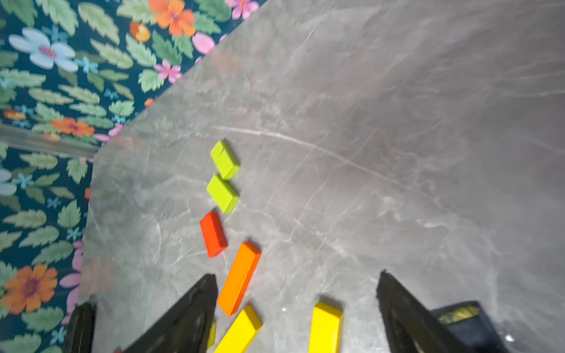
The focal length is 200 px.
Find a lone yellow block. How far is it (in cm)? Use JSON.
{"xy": [324, 325], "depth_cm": 20.9}
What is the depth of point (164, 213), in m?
0.411
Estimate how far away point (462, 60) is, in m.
0.201
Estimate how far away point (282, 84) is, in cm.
31.5
